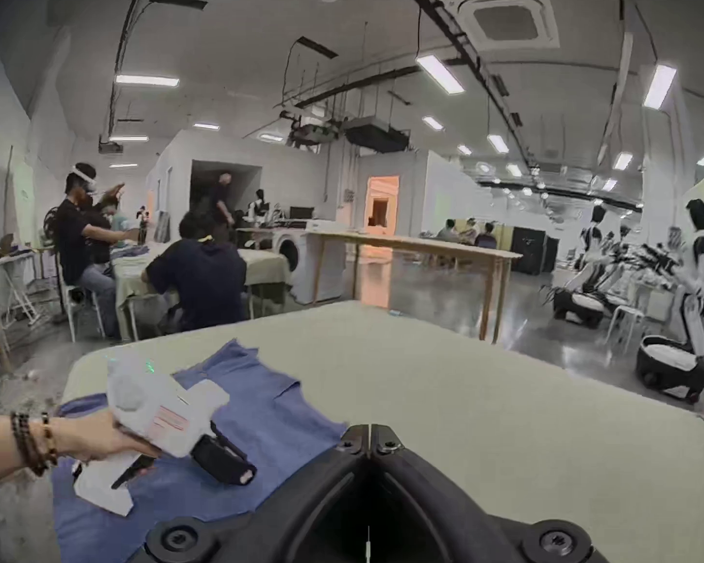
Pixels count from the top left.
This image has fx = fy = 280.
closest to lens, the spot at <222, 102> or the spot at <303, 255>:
The spot at <303, 255>.
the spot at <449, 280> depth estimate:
518 cm.
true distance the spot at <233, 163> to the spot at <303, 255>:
523 cm.
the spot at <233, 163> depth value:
627 cm.
